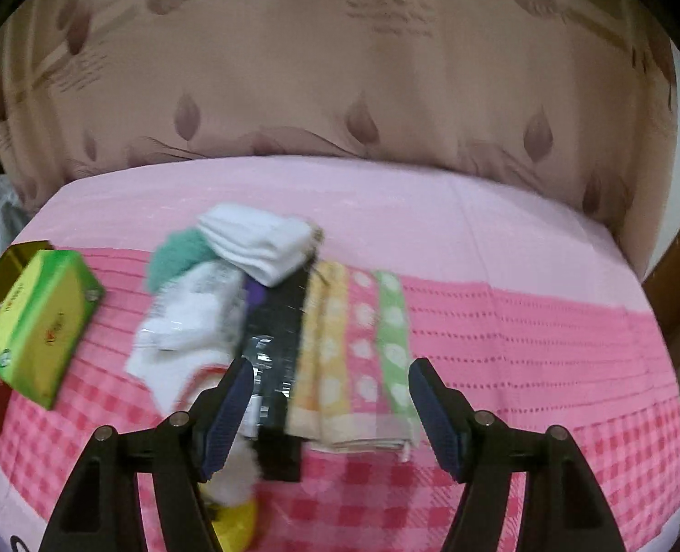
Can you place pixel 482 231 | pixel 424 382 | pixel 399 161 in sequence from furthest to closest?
pixel 399 161 → pixel 482 231 → pixel 424 382

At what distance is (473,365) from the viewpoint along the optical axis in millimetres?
180

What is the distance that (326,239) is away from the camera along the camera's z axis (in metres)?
0.262

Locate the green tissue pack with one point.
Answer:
(40,322)

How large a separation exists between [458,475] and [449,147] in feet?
1.237

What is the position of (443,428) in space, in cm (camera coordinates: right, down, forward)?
(3.3, 4.7, 7.5)

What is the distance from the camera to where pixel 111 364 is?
16.3 cm

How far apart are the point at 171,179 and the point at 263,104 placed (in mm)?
178

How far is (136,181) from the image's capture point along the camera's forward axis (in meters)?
0.364

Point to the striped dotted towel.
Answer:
(355,358)

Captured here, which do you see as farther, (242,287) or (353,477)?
(242,287)

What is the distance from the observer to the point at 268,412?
0.133 metres

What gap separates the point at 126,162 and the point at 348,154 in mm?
442

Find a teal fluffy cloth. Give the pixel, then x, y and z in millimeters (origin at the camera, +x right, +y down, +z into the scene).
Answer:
(177, 255), at (-119, -16, 184)

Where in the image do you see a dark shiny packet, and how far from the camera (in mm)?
(277,339), 159 mm

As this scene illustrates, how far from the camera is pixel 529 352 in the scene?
0.185 meters

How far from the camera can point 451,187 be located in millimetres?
340

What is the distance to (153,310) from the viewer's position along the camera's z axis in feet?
0.477

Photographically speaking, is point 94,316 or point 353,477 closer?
point 353,477

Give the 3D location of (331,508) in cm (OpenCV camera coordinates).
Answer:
(-0.4, 12.8, 11.7)

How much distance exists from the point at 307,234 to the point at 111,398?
0.194 meters
